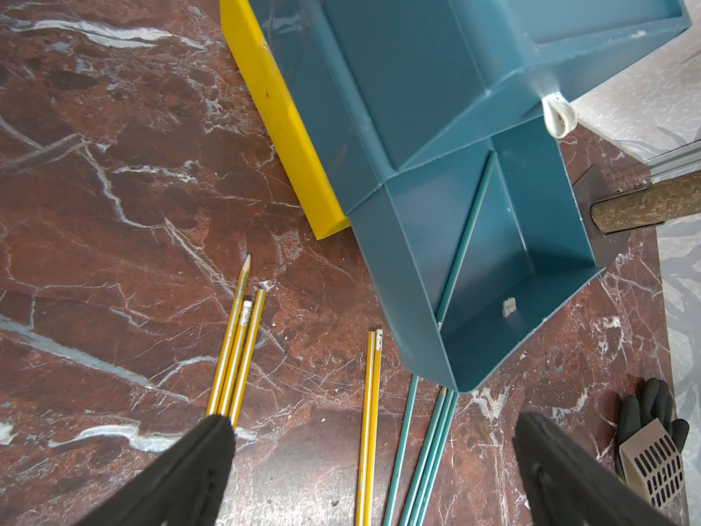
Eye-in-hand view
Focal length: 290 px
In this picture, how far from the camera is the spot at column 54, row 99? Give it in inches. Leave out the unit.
9.3
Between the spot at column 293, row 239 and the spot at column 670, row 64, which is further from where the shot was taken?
spot at column 670, row 64
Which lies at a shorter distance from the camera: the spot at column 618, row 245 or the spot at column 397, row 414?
spot at column 397, row 414
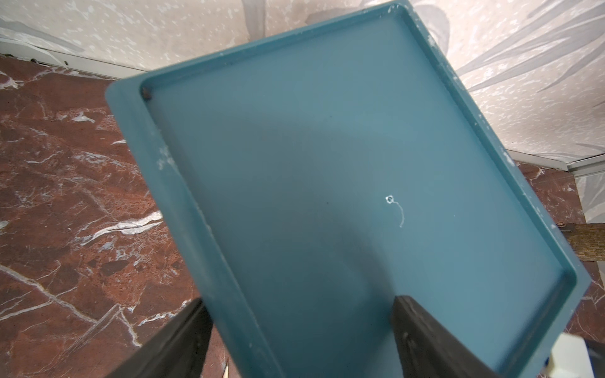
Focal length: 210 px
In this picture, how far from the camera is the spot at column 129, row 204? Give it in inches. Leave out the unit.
10.8
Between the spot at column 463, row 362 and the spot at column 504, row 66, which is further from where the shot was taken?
spot at column 504, row 66
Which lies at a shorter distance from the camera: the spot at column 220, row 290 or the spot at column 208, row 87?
spot at column 220, row 290
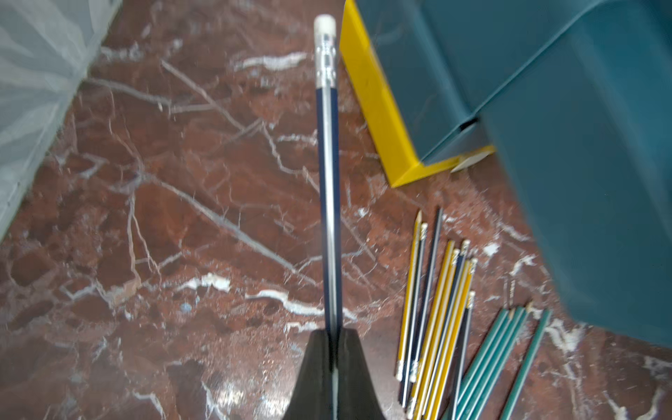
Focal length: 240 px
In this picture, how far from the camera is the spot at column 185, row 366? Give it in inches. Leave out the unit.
9.4
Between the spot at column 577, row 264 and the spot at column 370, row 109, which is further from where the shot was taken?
spot at column 370, row 109
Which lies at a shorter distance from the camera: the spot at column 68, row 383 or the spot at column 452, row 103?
spot at column 452, row 103
